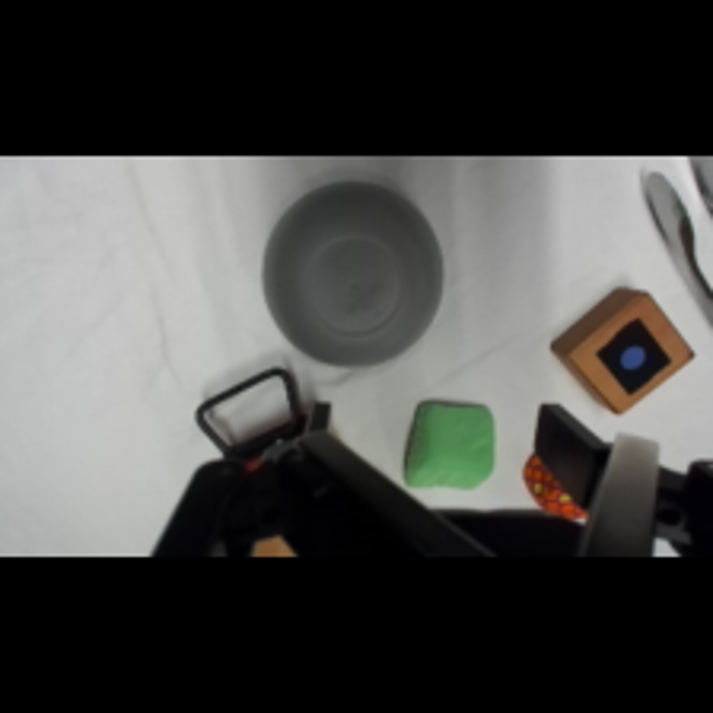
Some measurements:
Compared to 40 centimetres, is the grey bowl wider? No.
Let me know whether the block at <622, 351> exceeds 20 centimetres in width. No.
checking depth order, the grey bowl or the block at <622, 351> nearer the camera? The grey bowl.
